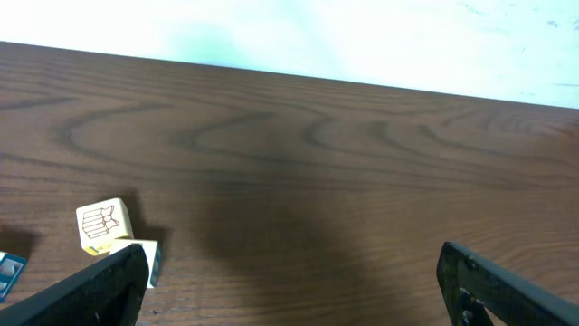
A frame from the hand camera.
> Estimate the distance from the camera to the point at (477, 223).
13.6 inches.
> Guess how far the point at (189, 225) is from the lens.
Roughly 10.2 inches.
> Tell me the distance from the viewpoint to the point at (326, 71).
About 14.7 inches from the camera.
